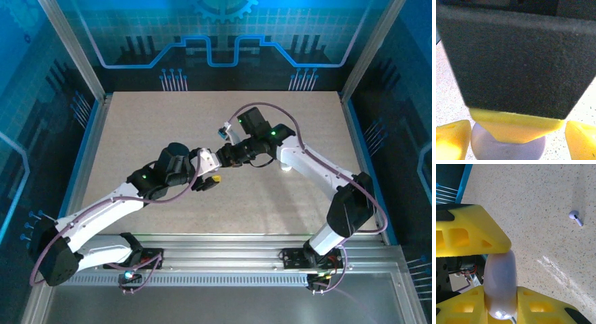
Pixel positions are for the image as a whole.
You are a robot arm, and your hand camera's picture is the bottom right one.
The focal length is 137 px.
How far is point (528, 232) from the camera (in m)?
0.33
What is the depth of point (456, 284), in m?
0.63
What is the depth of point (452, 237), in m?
0.07
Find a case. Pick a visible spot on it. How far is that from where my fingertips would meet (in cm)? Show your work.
Where the fingertips would meet: at (501, 293), depth ≈ 9.3 cm
Case: at (499, 290), depth ≈ 7.6 cm
Forward = object depth − fingertip depth = 7.6 − 9.3 = -1.7 cm
Right of the fingertips ≈ -0.2 cm
Down from the fingertips ≈ -0.8 cm
Straight-line distance = √(forward² + right² + down²) = √((-1.7)² + (-0.2)² + (-0.8)²) = 1.9 cm
